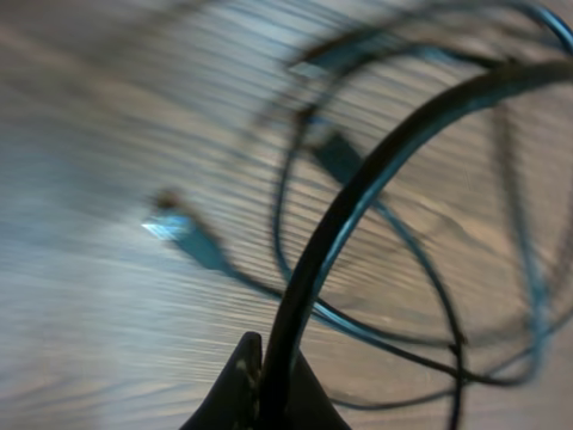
How much is the distance from the silvery plug near (174, 225) to point (498, 312)? A rough figure will do. Reply in plain English.
=> A straight line from the silvery plug near (174, 225) to point (498, 312) would be 10 inches long.
For this image, is the silvery plug near (174, 225) less than 5 inches away from the camera?
=> No.
Tell which is farther away: point (148, 395) or point (498, 312). Reply in plain English.
=> Between point (498, 312) and point (148, 395), the one that lies farther from the camera is point (498, 312).
distance from camera to point (276, 22)? A rough figure will do. Reply in plain English.
=> Looking through the camera, point (276, 22) is about 5 inches away.
Out of point (509, 300) and point (139, 134), which is closer in? Reply in plain English.
=> Depth-wise, of point (509, 300) and point (139, 134), the nearer is point (139, 134).
